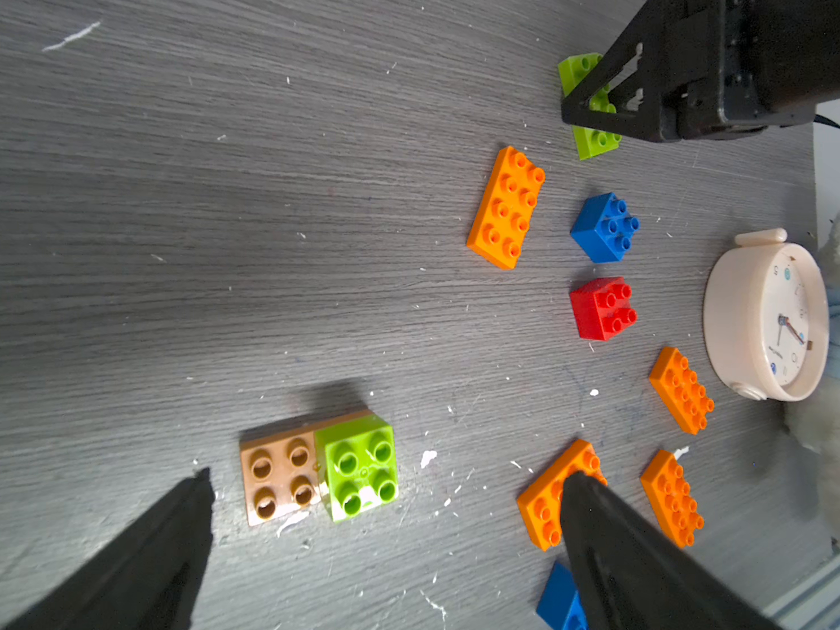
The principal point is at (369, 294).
the fingertips are the origin. camera axes are x right, y down, z forward. where is the cream alarm clock, in metres?
=> (0.320, -0.027, 0.216)
